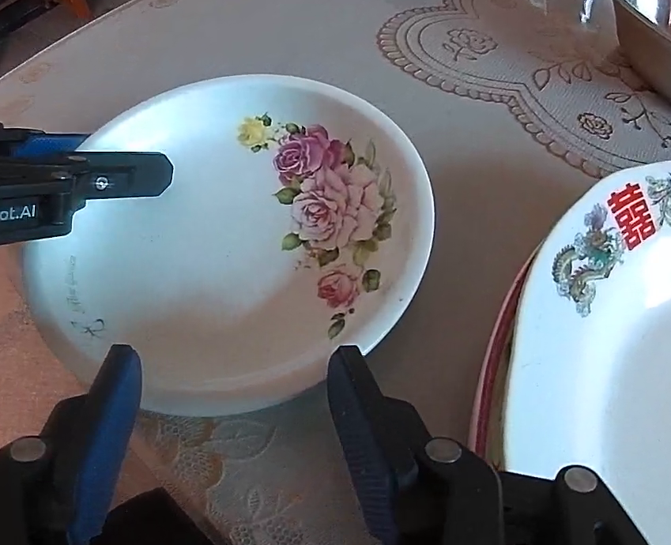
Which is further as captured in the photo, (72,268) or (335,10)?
(335,10)

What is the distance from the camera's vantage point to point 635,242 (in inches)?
5.88

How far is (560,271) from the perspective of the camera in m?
0.14

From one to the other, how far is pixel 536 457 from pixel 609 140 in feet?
0.62

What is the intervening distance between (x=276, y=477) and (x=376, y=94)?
19.1cm

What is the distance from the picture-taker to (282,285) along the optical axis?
0.568 ft

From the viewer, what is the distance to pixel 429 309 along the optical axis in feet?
0.57

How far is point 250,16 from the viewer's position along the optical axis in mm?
300

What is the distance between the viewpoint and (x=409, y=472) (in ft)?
0.26

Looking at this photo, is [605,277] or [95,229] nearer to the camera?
[605,277]

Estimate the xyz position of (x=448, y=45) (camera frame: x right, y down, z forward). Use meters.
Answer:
(0.075, -0.136, 0.272)

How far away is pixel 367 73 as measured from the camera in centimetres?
25.4

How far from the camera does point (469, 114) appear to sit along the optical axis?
23.3 centimetres

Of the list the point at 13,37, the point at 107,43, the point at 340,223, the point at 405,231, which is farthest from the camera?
the point at 13,37

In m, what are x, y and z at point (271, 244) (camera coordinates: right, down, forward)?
(-0.024, -0.011, 0.183)

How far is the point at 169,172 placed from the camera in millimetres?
195

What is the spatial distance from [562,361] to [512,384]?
2.3cm

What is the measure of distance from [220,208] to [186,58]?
13.9 cm

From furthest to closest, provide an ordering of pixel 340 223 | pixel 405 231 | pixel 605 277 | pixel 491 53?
pixel 491 53, pixel 340 223, pixel 405 231, pixel 605 277

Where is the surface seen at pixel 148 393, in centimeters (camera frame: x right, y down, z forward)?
(-5.1, 3.5, 12.8)

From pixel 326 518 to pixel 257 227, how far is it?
0.363 feet

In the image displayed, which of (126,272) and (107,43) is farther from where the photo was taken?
(107,43)

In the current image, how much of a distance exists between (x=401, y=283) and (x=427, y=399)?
0.133ft
